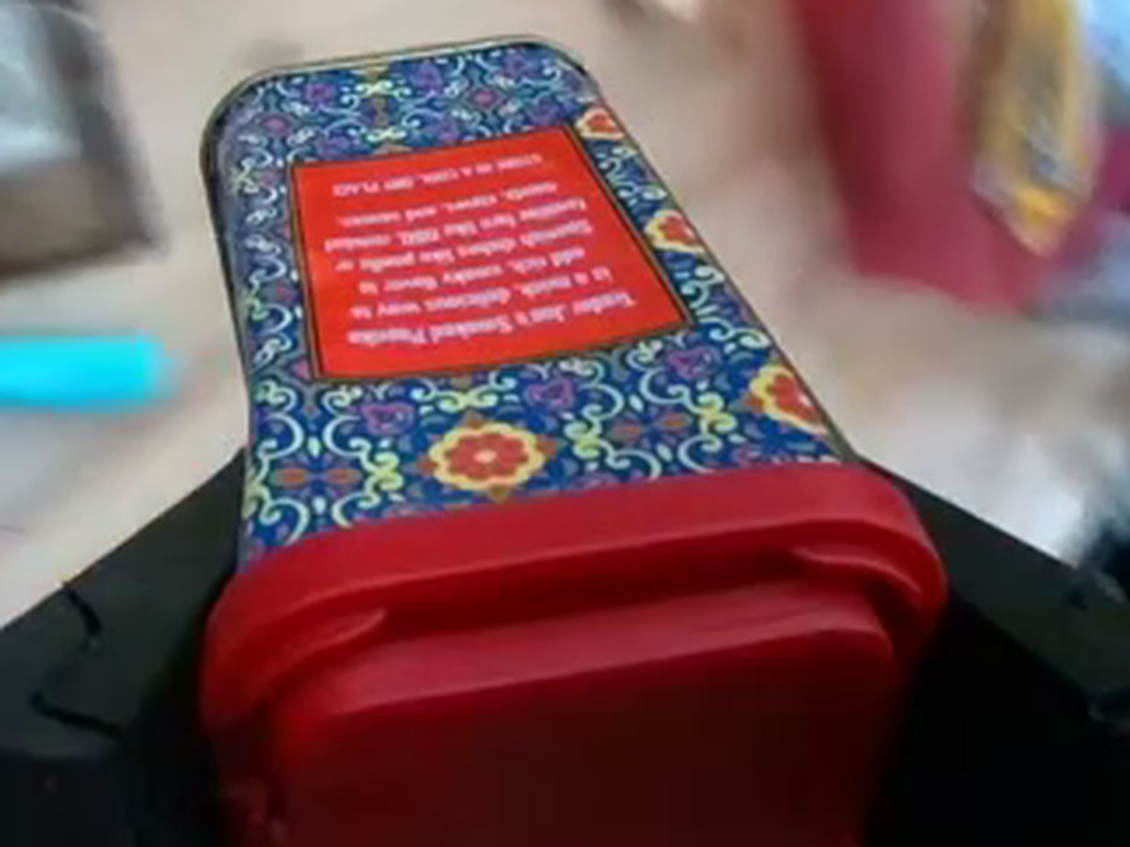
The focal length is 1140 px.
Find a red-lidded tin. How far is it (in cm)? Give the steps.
Pixel: (519, 407)
Endpoints: (250, 474), (883, 474)
Apparent span = 883 − 250 = 633 px
True span ≈ 4.1 cm
Depth = focal length × true span / apparent span = 1140 × 4.1 / 633 = 7.4 cm
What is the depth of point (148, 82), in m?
0.315
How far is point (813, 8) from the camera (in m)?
0.467
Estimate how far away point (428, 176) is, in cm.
10.5
